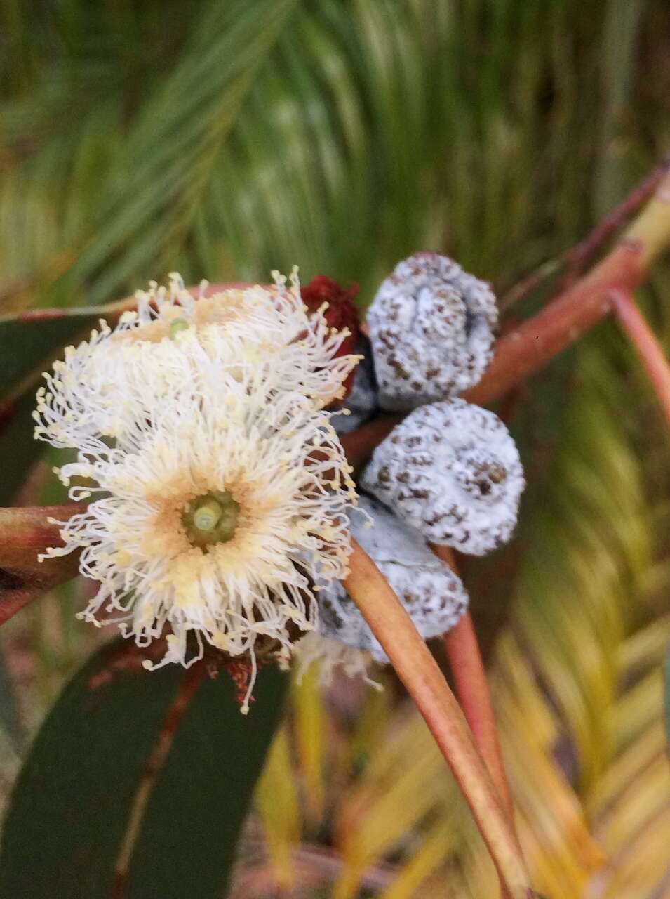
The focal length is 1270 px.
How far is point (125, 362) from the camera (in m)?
0.186
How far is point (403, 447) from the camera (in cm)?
19.0
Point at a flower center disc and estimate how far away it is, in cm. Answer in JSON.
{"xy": [210, 519], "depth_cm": 18.2}
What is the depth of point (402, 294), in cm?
20.0
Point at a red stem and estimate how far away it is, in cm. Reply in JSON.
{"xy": [476, 692], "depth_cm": 19.0}
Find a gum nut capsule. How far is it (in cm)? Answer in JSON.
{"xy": [403, 578], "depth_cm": 18.6}
